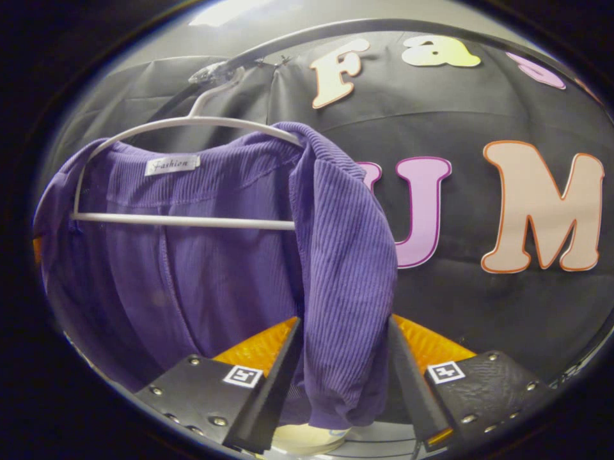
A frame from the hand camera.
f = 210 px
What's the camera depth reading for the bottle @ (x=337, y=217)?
The camera can't see the bottle from here.
Measure pixel (x=350, y=319) to pixel (x=412, y=198), straight line.
Around 14.9 in, point to point.
At which pixel can you see the garment, and how far away, in inches?
(x=200, y=255), 5.9 in
